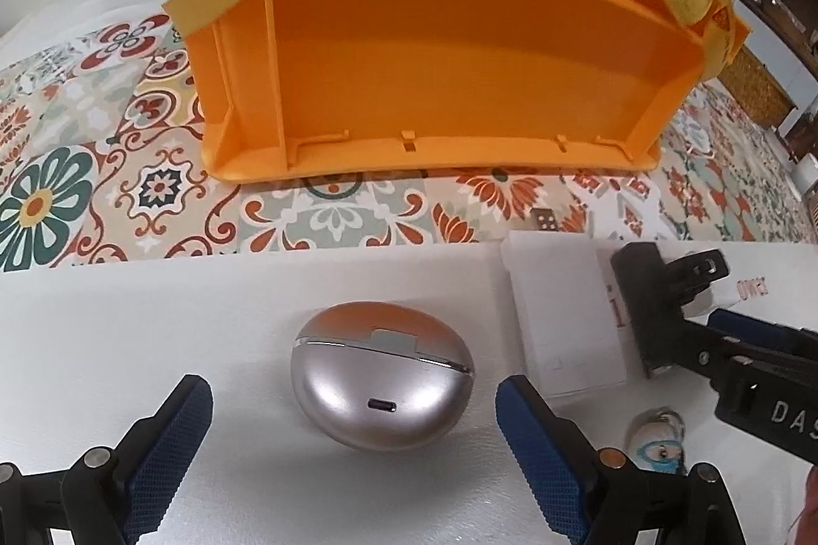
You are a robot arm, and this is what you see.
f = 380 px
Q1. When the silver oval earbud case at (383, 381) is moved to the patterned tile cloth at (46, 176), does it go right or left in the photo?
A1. left

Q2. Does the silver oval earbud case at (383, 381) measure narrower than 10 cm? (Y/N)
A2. Y

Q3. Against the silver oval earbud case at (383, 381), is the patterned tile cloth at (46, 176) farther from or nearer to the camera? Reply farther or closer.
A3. farther

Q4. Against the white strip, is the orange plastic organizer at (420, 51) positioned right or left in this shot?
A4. right

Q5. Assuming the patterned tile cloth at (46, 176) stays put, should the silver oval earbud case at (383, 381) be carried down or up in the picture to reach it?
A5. up

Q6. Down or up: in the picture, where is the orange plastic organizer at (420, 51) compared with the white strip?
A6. up

